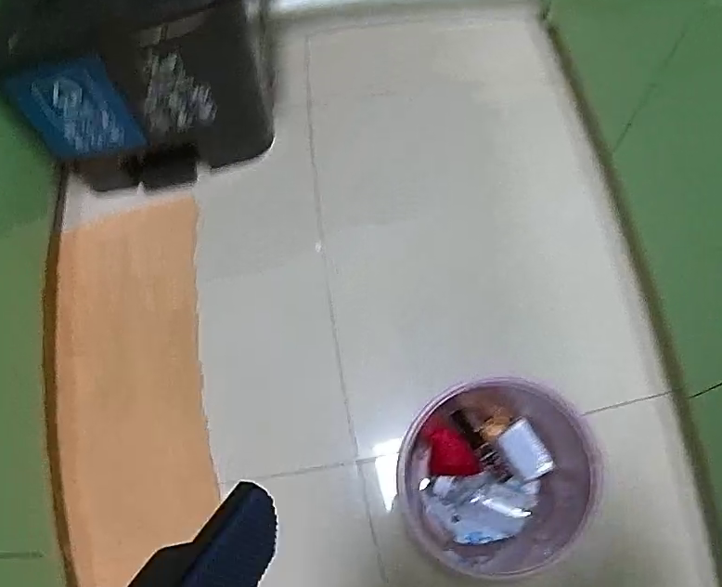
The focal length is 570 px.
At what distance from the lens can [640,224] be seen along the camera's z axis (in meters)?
0.758

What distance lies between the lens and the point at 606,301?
0.798m

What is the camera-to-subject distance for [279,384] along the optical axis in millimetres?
791

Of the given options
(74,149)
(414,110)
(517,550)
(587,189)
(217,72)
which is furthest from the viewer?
(414,110)

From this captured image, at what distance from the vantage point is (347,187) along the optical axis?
895 millimetres

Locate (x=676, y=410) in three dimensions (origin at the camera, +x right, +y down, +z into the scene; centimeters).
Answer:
(45.7, 17.2, 72.9)

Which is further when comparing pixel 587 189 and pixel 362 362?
pixel 587 189

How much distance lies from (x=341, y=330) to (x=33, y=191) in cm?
57.3

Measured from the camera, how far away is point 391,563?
0.694 metres

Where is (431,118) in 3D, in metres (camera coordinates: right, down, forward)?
(0.111, -0.298, 0.936)

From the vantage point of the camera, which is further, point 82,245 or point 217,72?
point 82,245

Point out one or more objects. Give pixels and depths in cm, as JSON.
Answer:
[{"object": "small round pale-purple bin", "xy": [497, 480], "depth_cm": 65.0}, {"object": "blue label", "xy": [81, 110], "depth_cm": 72.0}, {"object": "orange mat", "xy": [126, 377], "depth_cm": 80.9}, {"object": "red scrap", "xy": [450, 450], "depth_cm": 66.0}]

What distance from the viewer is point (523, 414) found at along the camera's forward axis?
0.637 m

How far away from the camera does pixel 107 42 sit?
61.2 cm

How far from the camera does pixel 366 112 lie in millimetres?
948

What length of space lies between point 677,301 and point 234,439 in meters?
0.639

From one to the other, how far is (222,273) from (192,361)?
0.139 meters

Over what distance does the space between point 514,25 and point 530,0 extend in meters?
0.061
